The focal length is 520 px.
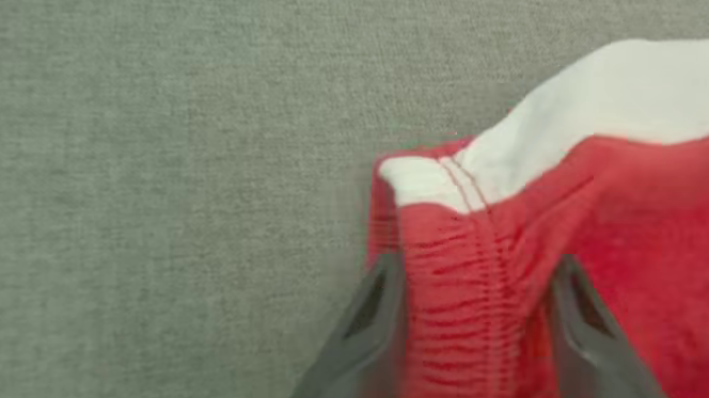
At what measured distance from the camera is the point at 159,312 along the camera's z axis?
11.5 centimetres

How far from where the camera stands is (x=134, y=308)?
11.5 cm

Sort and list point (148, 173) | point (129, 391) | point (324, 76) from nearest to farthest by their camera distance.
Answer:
point (129, 391)
point (148, 173)
point (324, 76)

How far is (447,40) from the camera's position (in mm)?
164

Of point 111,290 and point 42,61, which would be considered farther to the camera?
point 42,61

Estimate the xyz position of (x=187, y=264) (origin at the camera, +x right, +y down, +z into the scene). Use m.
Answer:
(-0.035, 0.014, 0.120)

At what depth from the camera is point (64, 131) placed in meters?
0.130

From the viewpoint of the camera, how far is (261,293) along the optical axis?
11.9 cm

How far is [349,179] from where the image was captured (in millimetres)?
135

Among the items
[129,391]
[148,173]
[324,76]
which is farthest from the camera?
[324,76]

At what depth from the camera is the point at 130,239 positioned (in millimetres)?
121

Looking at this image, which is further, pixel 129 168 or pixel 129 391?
pixel 129 168

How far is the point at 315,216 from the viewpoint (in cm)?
12.9

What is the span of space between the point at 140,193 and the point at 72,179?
0.014 meters

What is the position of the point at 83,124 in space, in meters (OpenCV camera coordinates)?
(-0.060, -0.016, 0.131)

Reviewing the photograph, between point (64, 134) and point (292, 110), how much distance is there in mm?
50

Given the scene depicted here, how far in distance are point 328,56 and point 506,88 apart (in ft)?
0.176

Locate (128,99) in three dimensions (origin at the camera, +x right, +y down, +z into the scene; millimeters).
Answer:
(-52, -23, 136)

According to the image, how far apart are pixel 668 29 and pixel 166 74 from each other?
0.580 feet

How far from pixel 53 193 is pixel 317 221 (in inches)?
2.16

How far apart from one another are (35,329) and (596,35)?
182 mm

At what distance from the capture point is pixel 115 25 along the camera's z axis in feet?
0.478
